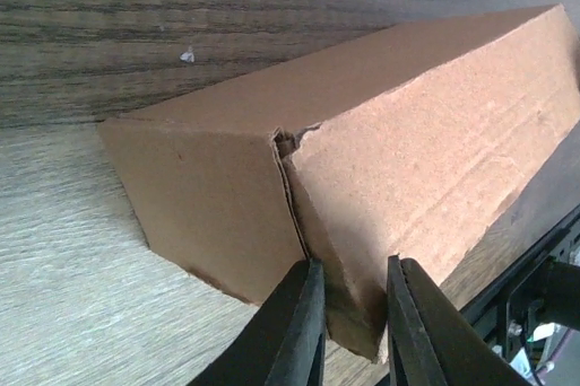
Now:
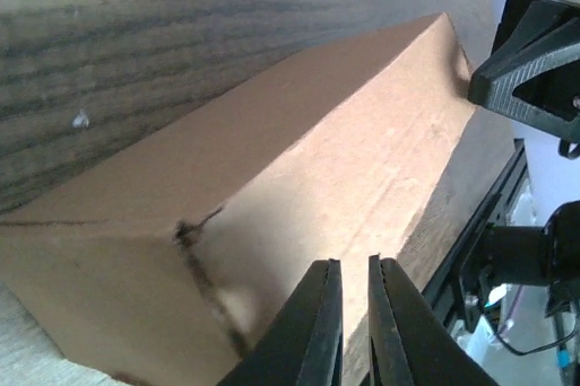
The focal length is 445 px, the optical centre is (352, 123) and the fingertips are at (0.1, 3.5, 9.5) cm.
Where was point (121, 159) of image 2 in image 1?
[220, 88]
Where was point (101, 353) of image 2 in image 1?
[180, 247]
